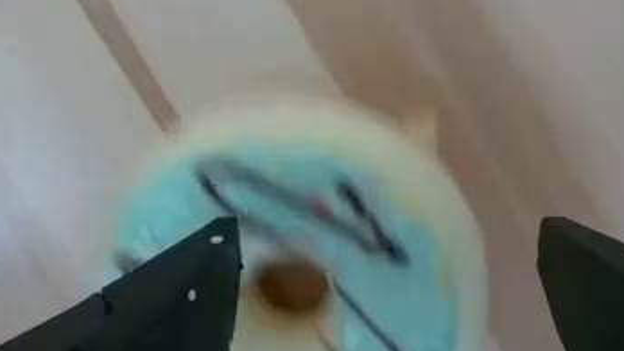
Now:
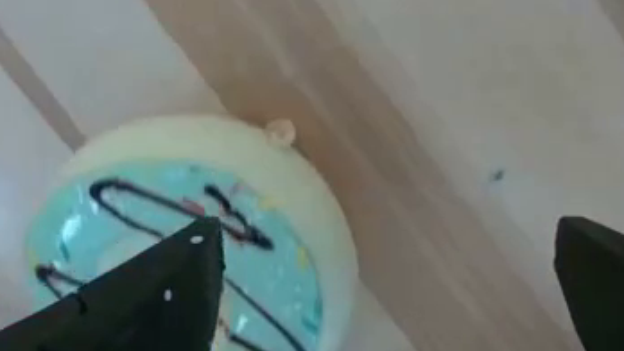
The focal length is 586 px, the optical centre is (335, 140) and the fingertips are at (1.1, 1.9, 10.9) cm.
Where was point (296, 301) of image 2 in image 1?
[426, 329]
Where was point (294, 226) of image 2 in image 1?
[439, 241]
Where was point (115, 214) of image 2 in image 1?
[224, 202]
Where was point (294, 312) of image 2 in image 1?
[422, 342]
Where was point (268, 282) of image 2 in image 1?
[396, 303]
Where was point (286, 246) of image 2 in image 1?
[425, 264]
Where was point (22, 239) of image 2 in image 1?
[100, 220]
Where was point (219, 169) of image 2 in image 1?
[358, 162]
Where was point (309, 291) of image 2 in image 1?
[443, 319]
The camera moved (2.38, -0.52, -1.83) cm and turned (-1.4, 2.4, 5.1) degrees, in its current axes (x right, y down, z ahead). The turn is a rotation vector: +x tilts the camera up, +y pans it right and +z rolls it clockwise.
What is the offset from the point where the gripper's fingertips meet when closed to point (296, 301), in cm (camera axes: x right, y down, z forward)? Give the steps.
In image 1: (426, 329)
Lens distortion: small
With the camera's turn undone = (426, 329) rotated by (1.4, -2.4, -5.1) degrees = (416, 305)
Disparity in x = 416 - 296 = 120 px
Pixels from centre = 416 - 335 = 81 px
Depth = (focal length * move right - pixels from centre * move ahead) / disparity = (586 * 2.38 - 81 * (-1.83)) / 120 = (1394.68 - (-148.23)) / 120 = 1542.91 / 120 = 12.9 cm
Right of the camera = (x - centre x) * depth / focal length = (296 - 335) * 12.9 / 586 = -0.9 cm
Down from the camera = (y - centre y) * depth / focal length = (301 - 140) * 12.9 / 586 = 3.5 cm
Offset = (right, down, depth) - fingertips = (-0.9, 3.5, 12.9) - (1.1, 1.9, 10.9) = (-2.0, 1.6, 2.0) cm
Would closing now pinch that exact spot? no
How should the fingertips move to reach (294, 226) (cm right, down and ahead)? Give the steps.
In image 1: (439, 241)
Lens distortion: small
With the camera's turn undone = (439, 241) rotated by (1.4, -2.4, -5.1) degrees = (421, 217)
Disparity in x = 421 - 294 = 127 px
Pixels from centre = 421 - 335 = 86 px
Depth = (focal length * move right - pixels from centre * move ahead) / disparity = (586 * 2.38 - 86 * (-1.83)) / 127 = (1394.68 - (-157.38)) / 127 = 1552.06 / 127 = 12.2 cm
Right of the camera = (x - centre x) * depth / focal length = (294 - 335) * 12.2 / 586 = -0.9 cm
Down from the camera = (y - centre y) * depth / focal length = (226 - 140) * 12.2 / 586 = 1.8 cm
Offset = (right, down, depth) - fingertips = (-0.9, 1.8, 12.2) - (1.1, 1.9, 10.9) = (-2.0, -0.1, 1.3) cm
Would closing now pinch that exact spot? maybe
